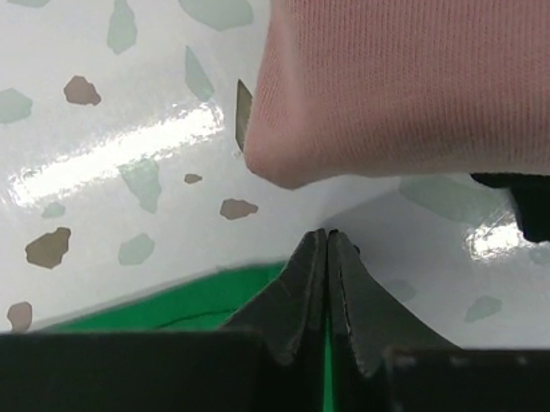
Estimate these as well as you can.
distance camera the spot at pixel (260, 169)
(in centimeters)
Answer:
approximately 8.9 centimetres
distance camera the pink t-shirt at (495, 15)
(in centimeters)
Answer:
approximately 6.4 centimetres
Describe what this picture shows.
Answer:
A dark gripper is over a glossy, speckled white surface with pink ribbed fabric, green material and part of a black object on it.
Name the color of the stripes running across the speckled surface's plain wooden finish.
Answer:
The surface isn't striped wood; it's white with scattered grey-green and brown flecks.
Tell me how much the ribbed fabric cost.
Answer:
Can't tell its price from a photo.
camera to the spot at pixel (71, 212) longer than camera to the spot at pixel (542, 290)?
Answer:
yes
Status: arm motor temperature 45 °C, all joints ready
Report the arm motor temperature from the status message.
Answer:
45 °C
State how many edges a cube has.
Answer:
12 edges
